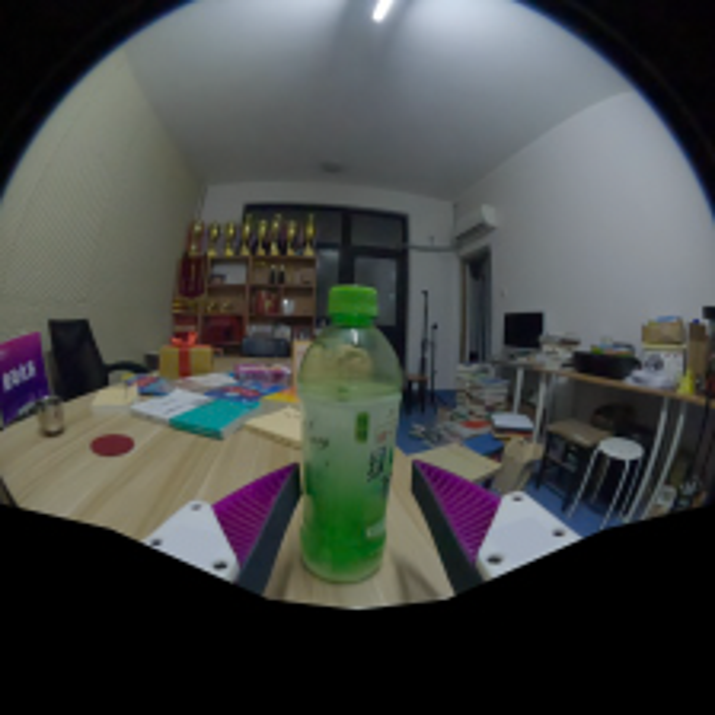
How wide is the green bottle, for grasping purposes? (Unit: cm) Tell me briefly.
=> Roughly 4.7 centimetres.
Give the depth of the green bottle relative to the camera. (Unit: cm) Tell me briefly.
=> Roughly 13.3 centimetres from the viewpoint.
